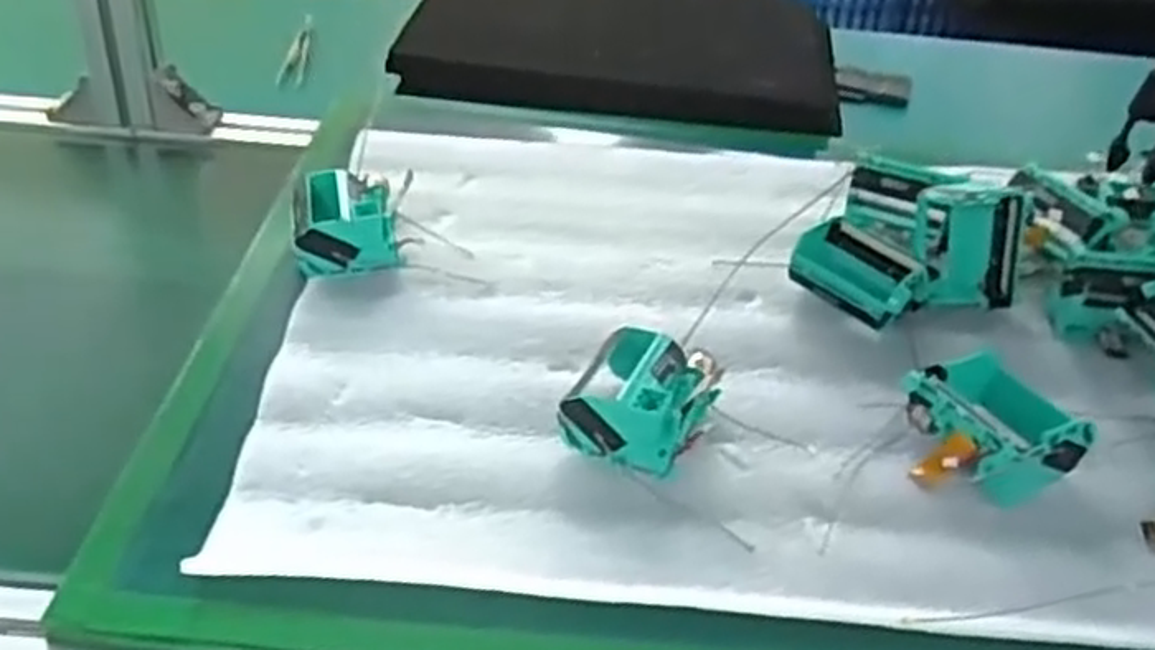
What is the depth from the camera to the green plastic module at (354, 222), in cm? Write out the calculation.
Edges: (293, 222), (396, 222)
Physical size across the view ≈ 6.0 cm
Apparent size = 396 − 293 = 103 px
Focal length ≈ 1090 px
Distance from the camera = focal length × physical size / apparent size = 1090 × 6.0 / 103 = 63.5 cm
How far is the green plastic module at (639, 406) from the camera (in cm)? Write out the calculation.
Edges: (664, 333), (597, 457)
Physical size across the view ≈ 6.7 cm
Apparent size = √((664 − 597)² + (457 − 333)²) = 141 px
Distance from the camera = focal length × physical size / apparent size = 1090 × 6.7 / 141 = 51.8 cm
